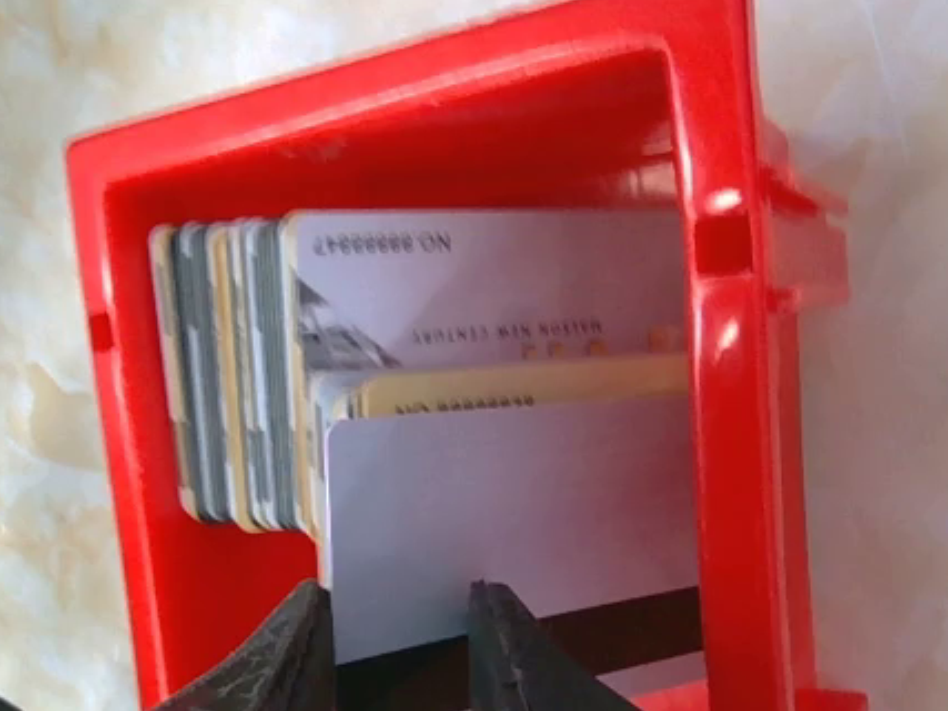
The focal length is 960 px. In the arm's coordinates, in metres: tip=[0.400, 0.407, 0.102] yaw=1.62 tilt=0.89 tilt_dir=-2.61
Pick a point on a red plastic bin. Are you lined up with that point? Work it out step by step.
Red plastic bin: pixel (578, 103)
Where the gripper would land, going straight down: (406, 596)
Error right in the picture ≈ 0.022 m
Error up in the picture ≈ 0.074 m
Picture right, in the arm's axes = (cos(yaw), sin(yaw)) = (cos(1.62), sin(1.62)) = (-0.049, 0.999)
Picture up, in the arm's axes = (-sin(yaw), cos(yaw)) = (-0.999, -0.049)
Move = error right * picture right + error up * picture up = 0.022 * (-0.049, 0.999) + 0.074 * (-0.999, -0.049) = (-0.075, 0.018) m
Target = tip + move = (0.400, 0.407) + (-0.075, 0.018) = (0.325, 0.425) m
Length of the move = sqrt((-0.075)^2 + 0.018^2) = 0.077 m
Lined up (within 0.02 m)? 0.077 >= 0.02, so no
